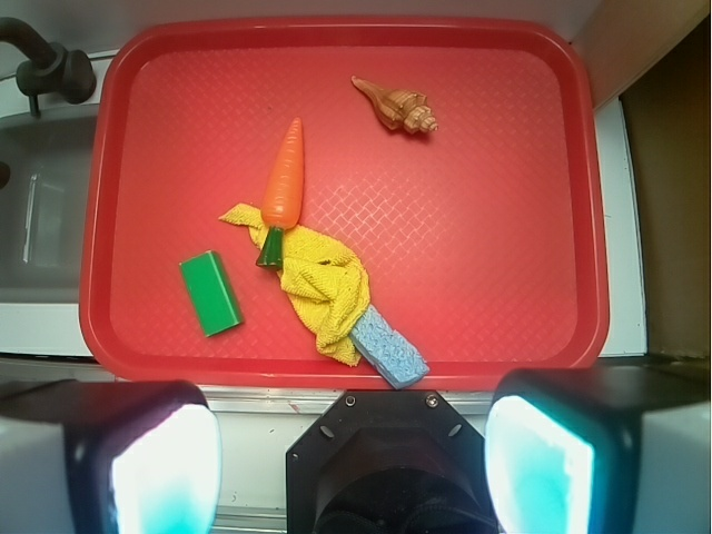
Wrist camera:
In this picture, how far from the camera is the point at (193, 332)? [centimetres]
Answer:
29.0cm
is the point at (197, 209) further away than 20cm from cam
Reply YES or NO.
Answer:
YES
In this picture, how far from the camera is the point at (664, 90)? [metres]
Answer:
0.250m
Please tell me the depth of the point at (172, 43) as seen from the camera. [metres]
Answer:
0.314m
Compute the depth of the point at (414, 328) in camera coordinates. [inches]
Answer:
11.2in
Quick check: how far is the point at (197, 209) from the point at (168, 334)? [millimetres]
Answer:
104mm
